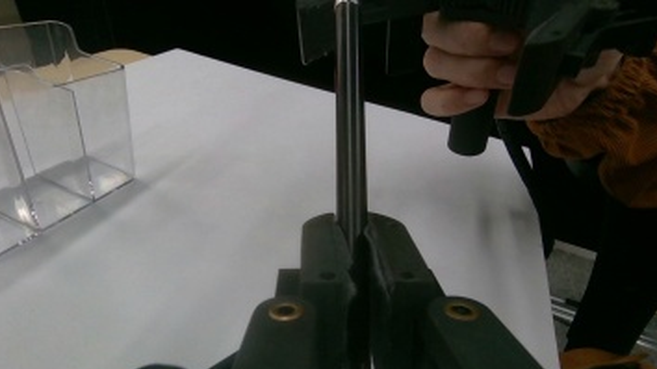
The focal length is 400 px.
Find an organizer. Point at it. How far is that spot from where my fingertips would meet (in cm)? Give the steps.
Where the fingertips would meet: pixel (346, 249), depth: about 11.4 cm
Organizer: pixel (26, 154), depth: about 21.8 cm
Ahead = object depth - fingertip depth = 21.8 - 11.4 = 10.4 cm
Right of the fingertips: about -16.5 cm
Down from the fingertips: about -4.5 cm
Distance = sqrt(ahead^2 + right^2 + down^2) = sqrt(10.4^2 + (-16.5)^2 + (-4.5)^2) = 20.0 cm
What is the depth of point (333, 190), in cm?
34.5
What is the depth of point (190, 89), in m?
0.466
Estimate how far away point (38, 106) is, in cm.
21.3
